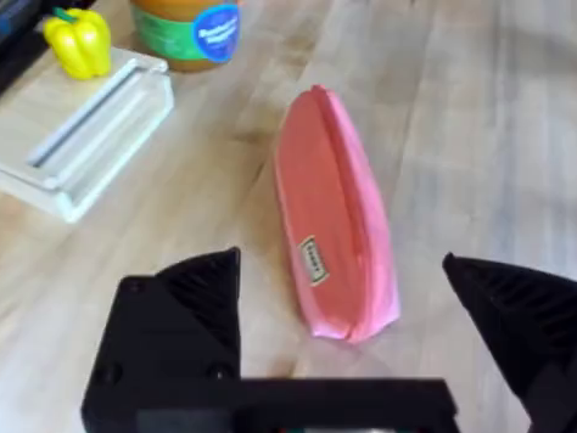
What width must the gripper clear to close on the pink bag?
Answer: 80 millimeters
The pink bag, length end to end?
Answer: 199 millimeters
